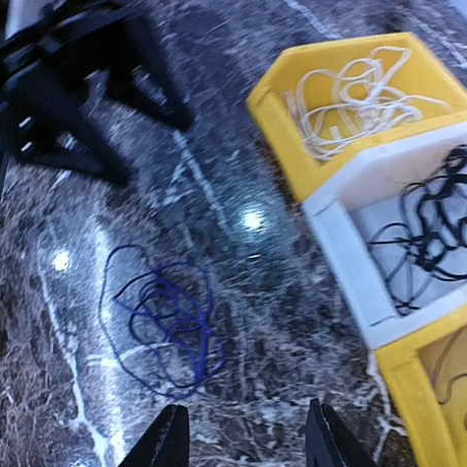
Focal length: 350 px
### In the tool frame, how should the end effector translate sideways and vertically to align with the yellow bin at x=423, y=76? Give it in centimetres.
17 centimetres to the right / 11 centimetres up

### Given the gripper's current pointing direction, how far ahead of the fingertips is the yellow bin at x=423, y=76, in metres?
0.26 metres

